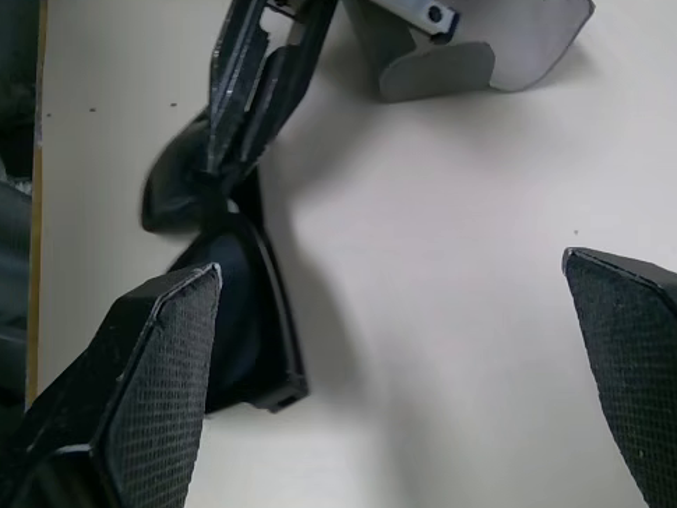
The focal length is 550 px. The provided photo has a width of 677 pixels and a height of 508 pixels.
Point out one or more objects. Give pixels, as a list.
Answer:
- open grey case (512, 25)

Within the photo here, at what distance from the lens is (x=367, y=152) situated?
0.248m

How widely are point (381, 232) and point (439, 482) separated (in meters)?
0.096

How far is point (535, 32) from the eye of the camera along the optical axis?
0.274 metres

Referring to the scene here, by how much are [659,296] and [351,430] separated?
0.126 metres

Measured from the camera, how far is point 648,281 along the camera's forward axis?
0.076m

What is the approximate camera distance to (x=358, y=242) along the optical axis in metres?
0.221

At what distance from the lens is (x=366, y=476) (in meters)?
0.173

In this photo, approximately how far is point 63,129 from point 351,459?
0.187 m

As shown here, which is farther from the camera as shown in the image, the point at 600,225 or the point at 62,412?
the point at 600,225

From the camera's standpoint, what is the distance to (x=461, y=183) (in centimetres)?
24.3

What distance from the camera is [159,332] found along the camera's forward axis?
0.237 feet

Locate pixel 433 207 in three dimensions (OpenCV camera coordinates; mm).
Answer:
(40, -20, 234)

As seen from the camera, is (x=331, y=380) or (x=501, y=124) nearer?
(x=331, y=380)

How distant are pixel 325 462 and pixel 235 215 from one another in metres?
0.086

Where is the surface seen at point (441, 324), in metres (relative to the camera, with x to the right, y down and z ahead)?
(0.038, 0.026, 0.203)

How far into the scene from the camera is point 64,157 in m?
0.234

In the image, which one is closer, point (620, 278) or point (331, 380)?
point (620, 278)
